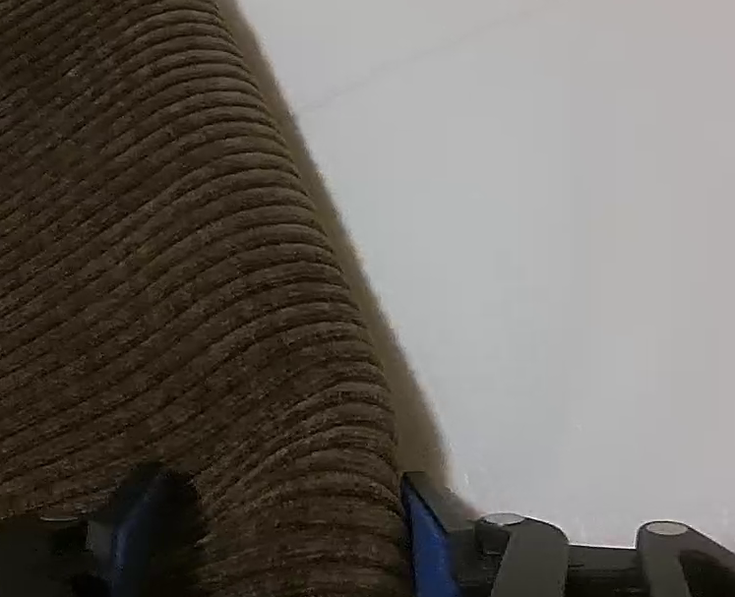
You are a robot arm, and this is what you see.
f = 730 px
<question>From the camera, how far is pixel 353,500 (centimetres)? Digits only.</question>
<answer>13.2</answer>
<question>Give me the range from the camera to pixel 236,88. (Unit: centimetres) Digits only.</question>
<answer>17.8</answer>
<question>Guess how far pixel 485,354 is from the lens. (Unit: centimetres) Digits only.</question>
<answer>19.5</answer>
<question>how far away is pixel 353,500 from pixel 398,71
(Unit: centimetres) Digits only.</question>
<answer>16.2</answer>
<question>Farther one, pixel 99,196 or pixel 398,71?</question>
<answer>pixel 398,71</answer>
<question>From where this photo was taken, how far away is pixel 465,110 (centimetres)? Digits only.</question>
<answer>23.2</answer>
